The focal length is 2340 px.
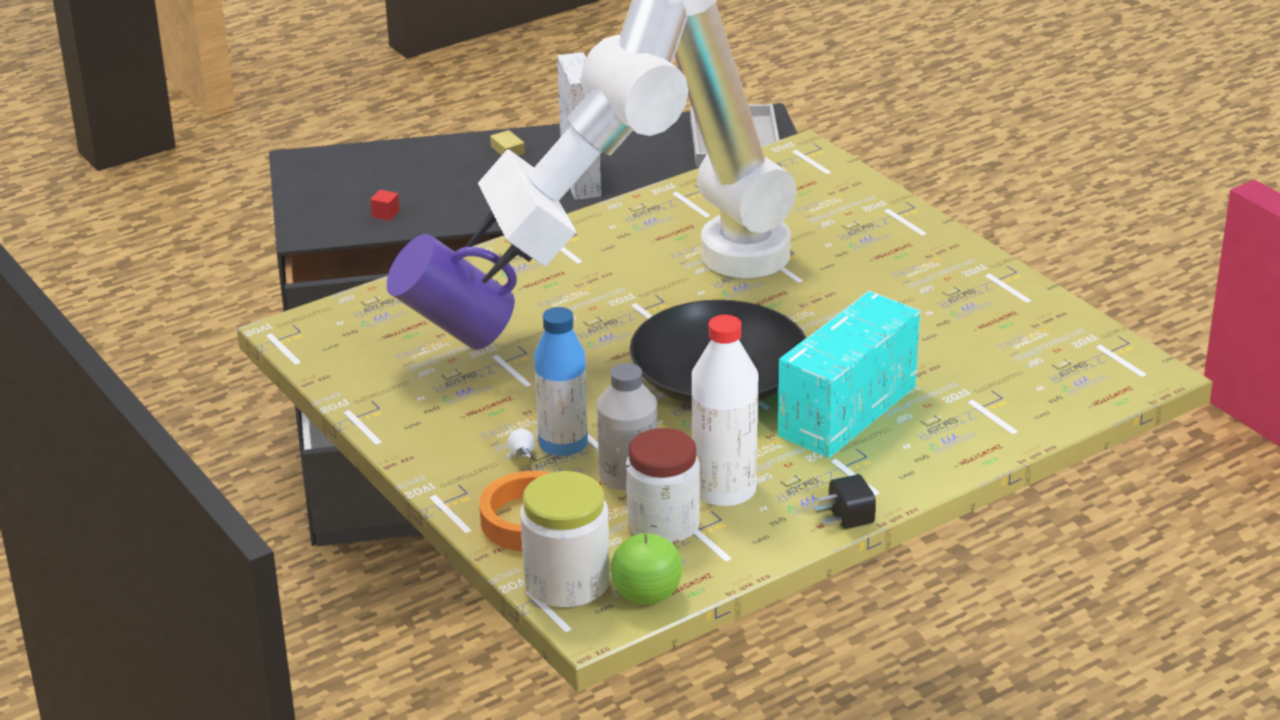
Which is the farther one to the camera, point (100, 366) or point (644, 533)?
point (644, 533)

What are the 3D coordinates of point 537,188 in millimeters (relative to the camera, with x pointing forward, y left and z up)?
(2397, 105, 176)

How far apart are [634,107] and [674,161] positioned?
1.063m

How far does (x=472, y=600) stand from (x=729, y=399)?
1.258 m

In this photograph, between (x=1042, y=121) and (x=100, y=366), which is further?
(x=1042, y=121)

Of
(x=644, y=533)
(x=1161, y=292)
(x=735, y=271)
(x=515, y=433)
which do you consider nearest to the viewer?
(x=644, y=533)

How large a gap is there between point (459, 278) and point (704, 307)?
10.77 inches

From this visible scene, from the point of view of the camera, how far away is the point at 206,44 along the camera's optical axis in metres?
4.574

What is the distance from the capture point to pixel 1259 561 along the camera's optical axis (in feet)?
11.229

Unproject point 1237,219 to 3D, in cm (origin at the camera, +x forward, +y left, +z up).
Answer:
(356.7, -91.2, 21.4)

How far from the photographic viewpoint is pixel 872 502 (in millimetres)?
2222

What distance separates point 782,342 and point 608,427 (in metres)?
0.289

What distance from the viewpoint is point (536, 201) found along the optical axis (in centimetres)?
235.2

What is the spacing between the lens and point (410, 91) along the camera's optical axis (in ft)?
15.499

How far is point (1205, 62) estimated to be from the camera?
4.775m

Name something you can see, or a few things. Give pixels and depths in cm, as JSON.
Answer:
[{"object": "bottle", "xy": [560, 386], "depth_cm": 229.8}, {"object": "charger", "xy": [848, 502], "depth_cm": 221.6}]

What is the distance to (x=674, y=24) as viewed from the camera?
2373 millimetres

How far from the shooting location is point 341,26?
16.346ft
